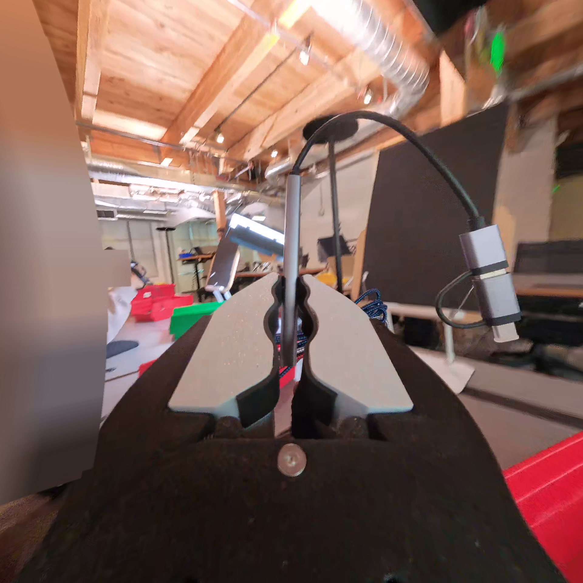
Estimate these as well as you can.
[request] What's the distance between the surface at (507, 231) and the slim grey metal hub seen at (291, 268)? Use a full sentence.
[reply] The actual distance between the surface at (507, 231) and the slim grey metal hub seen at (291, 268) is close to 54.4 centimetres.
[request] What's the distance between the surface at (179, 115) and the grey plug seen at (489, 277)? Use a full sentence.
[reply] The actual distance between the surface at (179, 115) and the grey plug seen at (489, 277) is close to 507.7 centimetres.
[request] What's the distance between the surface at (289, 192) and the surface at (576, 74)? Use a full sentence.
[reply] The actual distance between the surface at (289, 192) and the surface at (576, 74) is close to 494.3 centimetres.
